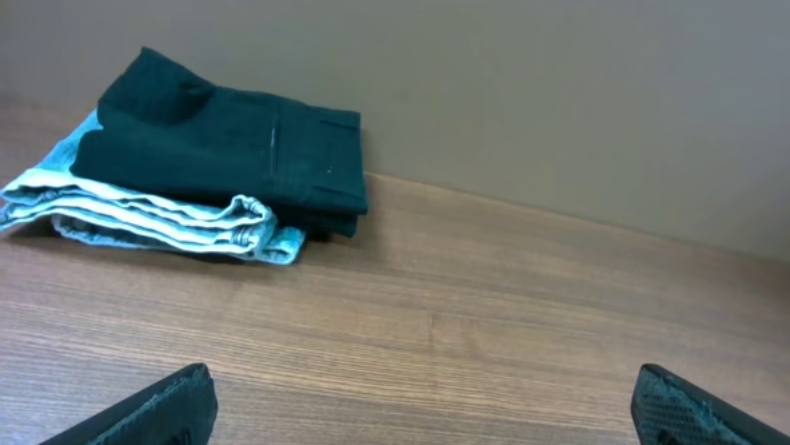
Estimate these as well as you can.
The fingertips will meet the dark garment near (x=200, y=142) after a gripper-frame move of 8.6 inches to the left, 1.3 inches down and 13.3 inches forward.
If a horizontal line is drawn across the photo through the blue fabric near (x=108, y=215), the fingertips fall below it.
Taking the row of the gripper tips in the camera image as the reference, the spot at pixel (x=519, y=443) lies below it.
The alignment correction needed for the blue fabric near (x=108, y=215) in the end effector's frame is 9.6 inches to the left and 2.4 inches down.
